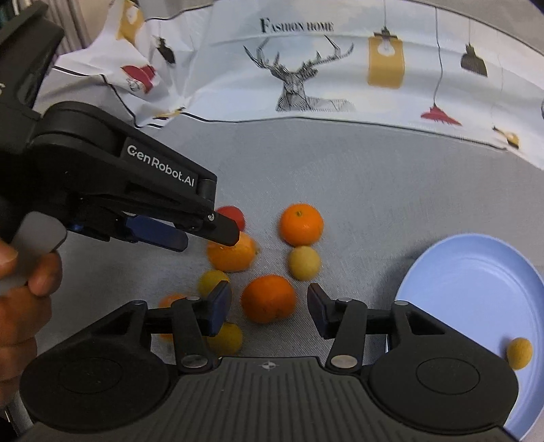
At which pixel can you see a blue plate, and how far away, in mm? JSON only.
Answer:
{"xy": [469, 282], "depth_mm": 168}

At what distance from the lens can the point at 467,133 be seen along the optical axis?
0.29 metres

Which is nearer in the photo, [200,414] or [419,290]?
[200,414]

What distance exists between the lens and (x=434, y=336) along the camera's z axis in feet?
0.20

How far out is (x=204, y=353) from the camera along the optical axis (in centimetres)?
6.1

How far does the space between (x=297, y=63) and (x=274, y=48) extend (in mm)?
54

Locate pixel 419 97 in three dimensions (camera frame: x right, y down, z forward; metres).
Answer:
(0.259, -0.226, 0.342)

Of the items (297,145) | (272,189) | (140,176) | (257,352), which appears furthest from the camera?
(297,145)

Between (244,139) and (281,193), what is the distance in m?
0.11

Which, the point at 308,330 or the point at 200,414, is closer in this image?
the point at 200,414

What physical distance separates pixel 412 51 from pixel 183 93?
1.468ft

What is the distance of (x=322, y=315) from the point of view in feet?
0.31

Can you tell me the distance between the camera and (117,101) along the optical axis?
312 millimetres

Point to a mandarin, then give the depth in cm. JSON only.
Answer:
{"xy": [301, 224], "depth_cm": 21.2}

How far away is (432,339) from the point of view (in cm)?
5.9

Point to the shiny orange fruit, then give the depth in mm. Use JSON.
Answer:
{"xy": [231, 256], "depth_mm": 198}

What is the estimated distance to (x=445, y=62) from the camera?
28.6 centimetres

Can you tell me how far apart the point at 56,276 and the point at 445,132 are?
458 millimetres

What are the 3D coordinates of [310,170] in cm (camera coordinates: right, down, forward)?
(4.6, -6.4, 27.7)

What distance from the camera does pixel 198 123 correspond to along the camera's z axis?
355 mm

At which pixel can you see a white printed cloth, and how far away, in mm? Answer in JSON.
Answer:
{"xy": [306, 68], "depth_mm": 370}
